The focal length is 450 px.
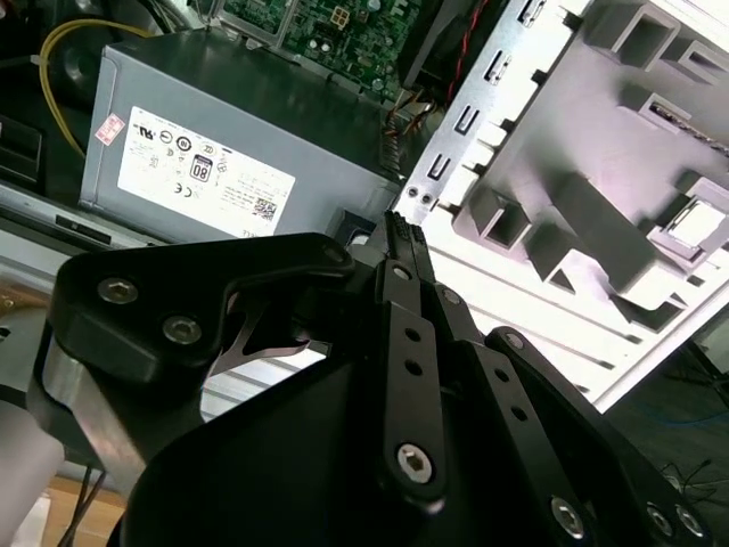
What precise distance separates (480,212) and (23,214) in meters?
0.301

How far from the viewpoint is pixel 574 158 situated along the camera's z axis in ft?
1.163

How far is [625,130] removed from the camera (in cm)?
34.1

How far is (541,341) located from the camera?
46.1 cm

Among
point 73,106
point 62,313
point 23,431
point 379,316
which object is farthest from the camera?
point 23,431

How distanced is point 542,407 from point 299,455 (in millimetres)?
63

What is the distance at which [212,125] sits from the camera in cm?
20.1

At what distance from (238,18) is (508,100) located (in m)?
0.202

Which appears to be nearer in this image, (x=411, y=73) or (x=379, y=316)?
(x=379, y=316)

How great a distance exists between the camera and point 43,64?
0.847 feet

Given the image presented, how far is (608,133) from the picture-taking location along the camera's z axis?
343mm

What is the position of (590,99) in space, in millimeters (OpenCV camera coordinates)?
(168, -127, 331)

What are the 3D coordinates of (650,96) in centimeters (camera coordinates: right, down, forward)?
(19.7, -12.0, 30.6)

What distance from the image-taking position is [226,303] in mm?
85

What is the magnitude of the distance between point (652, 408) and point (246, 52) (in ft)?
6.416

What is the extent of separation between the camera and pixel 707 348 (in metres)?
1.368

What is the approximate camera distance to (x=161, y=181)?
0.215 m

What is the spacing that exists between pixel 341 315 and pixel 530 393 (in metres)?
0.049

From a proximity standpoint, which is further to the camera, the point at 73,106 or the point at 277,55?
the point at 73,106

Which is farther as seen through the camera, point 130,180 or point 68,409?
point 130,180

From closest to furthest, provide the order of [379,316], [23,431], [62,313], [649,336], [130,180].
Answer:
1. [62,313]
2. [379,316]
3. [130,180]
4. [23,431]
5. [649,336]

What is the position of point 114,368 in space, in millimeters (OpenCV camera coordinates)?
(-40, 16, 72)

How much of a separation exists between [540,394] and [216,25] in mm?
305
